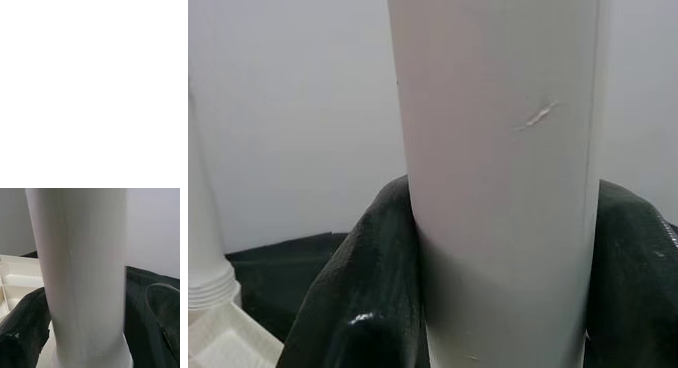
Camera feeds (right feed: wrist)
From where the picture was taken, pixel [563, 101] is about 58 millimeters away.
The camera is separated from the upright white leg at [496, 174] by 61 millimeters.
In this image, the depth of pixel [508, 361] is roughly 74 millimeters.
Relative to the camera, pixel [368, 270] sits at a depth of 62 millimeters.
The segment joining the upright white leg at [496, 174] and pixel [519, 172] has a length of 3 millimeters.
Pixel [519, 172] lies at roughly 61 millimeters from the camera.
Along the camera's viewing axis, pixel [434, 117] is 63 millimeters out.
